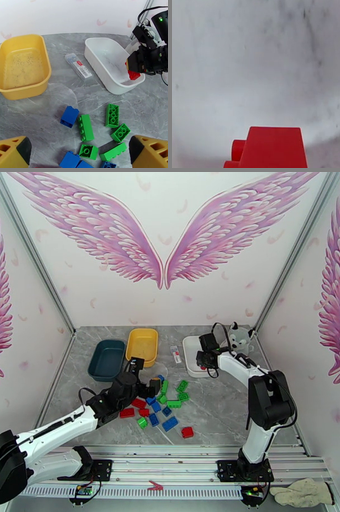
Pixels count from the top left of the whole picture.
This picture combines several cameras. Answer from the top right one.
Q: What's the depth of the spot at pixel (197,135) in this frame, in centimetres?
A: About 17.7 cm
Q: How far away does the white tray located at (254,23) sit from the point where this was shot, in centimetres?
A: About 17.2 cm
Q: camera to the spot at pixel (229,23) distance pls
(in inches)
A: About 6.8 in
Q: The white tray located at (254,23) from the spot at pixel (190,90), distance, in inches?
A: About 2.5 in
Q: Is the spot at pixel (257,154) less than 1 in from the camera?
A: No
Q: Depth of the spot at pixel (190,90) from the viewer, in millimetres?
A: About 177 mm
